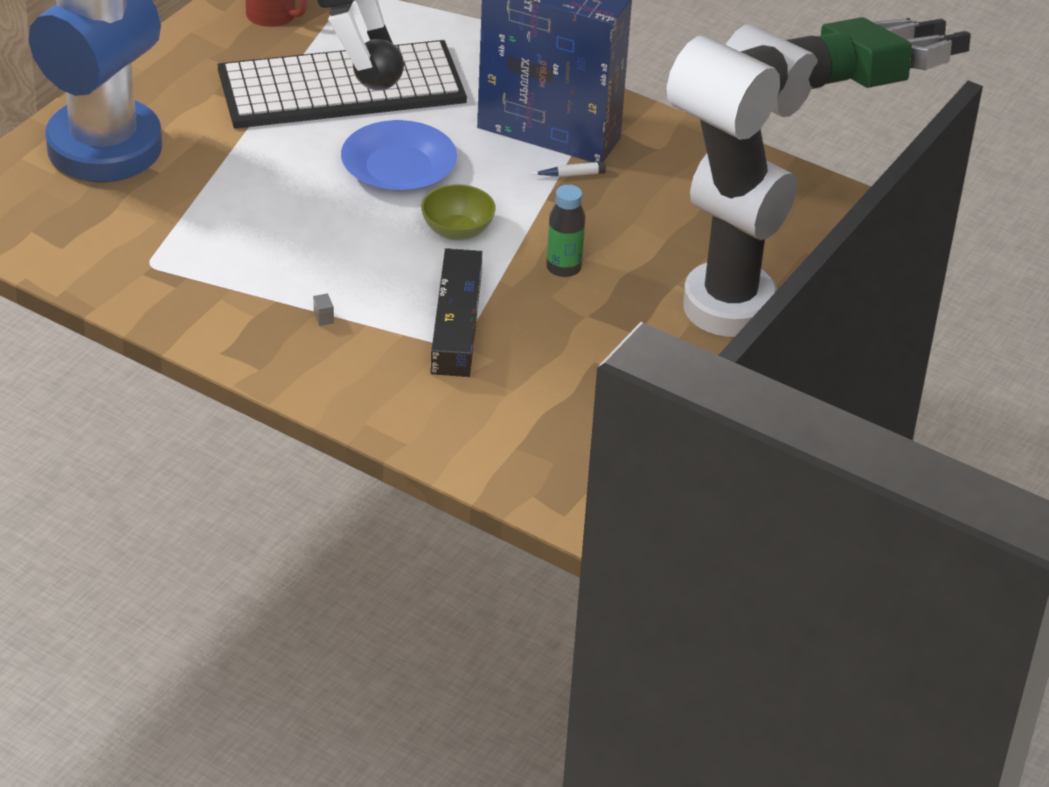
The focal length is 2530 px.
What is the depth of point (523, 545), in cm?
268.7
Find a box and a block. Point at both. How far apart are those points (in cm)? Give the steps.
Box: at (456, 313), depth ≈ 287.7 cm
Block: at (323, 309), depth ≈ 289.2 cm
Gap in the image plane ≈ 15.2 cm
Depth gap = 289.2 - 287.7 = 1.5 cm
Distance = √(gap in the image plane² + depth gap²) = √(15.2² + 1.5²) = 15.3 cm
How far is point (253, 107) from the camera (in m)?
3.189
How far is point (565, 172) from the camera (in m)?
3.127
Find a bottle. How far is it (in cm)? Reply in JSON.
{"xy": [566, 233], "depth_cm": 294.7}
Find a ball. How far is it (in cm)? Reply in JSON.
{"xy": [385, 64], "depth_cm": 276.6}
